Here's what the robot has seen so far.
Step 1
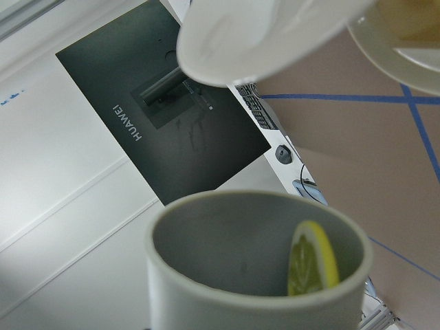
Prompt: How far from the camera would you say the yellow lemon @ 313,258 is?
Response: 12.5 cm

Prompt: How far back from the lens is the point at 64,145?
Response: 241.9 cm

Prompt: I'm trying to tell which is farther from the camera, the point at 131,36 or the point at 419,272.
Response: the point at 131,36

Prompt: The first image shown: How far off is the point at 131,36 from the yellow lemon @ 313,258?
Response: 85.8 cm

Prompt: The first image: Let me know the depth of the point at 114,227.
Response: 262.2 cm

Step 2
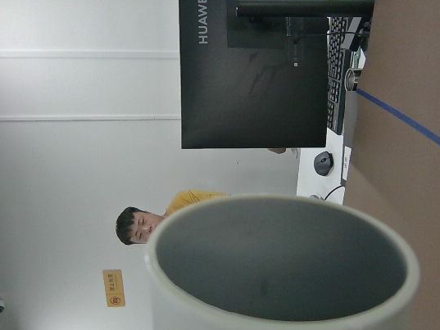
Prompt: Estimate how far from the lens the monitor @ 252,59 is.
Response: 79.0 cm

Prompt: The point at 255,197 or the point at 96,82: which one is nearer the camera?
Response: the point at 255,197

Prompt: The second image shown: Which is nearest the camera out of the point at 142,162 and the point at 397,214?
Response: the point at 397,214

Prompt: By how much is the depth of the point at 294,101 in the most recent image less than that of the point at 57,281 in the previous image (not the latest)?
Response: 176.5 cm

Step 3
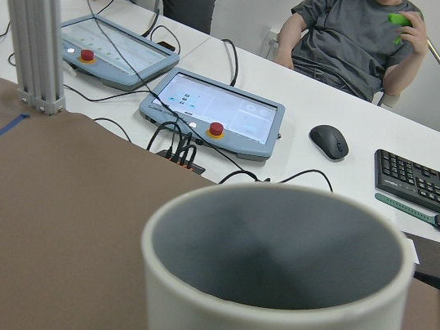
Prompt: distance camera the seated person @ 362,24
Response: 151.7 cm

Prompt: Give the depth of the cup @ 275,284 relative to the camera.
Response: 15.2 cm

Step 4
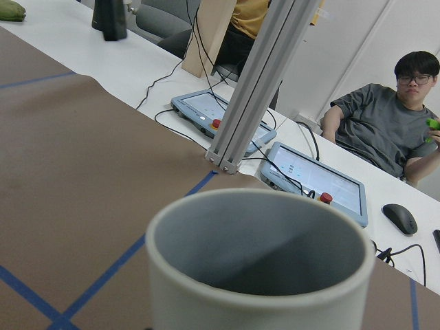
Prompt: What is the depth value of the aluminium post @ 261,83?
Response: 51.6 cm

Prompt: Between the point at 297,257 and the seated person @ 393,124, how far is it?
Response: 172.2 cm

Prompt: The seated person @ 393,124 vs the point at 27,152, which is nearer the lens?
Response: the point at 27,152

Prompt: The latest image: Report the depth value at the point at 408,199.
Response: 107.5 cm

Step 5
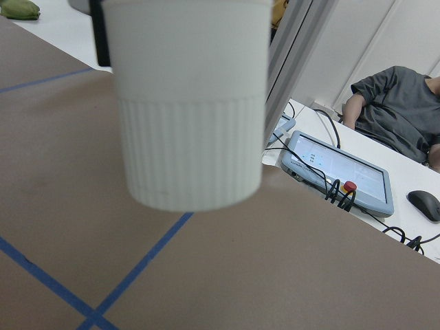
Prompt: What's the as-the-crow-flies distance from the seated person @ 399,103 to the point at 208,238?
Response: 152.1 cm

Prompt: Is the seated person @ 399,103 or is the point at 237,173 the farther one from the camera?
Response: the seated person @ 399,103

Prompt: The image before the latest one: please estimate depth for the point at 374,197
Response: 99.8 cm

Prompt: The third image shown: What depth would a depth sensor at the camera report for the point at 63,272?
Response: 42.2 cm

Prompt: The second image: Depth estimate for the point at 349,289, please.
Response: 14.2 cm

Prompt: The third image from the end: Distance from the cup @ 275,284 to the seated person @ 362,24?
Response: 160.3 cm

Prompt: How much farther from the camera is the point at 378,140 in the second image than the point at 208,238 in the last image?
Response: 21.4 cm

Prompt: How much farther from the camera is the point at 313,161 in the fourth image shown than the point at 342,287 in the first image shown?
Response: 86.9 cm

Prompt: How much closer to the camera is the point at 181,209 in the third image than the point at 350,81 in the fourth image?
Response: 211.9 cm

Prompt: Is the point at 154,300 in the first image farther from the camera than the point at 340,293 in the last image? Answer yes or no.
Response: no

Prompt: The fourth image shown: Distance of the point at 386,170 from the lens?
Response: 155.1 cm

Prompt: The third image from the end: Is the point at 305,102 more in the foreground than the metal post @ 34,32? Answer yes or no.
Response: no

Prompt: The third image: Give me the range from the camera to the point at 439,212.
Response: 79.9 cm

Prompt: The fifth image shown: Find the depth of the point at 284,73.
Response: 50.4 cm

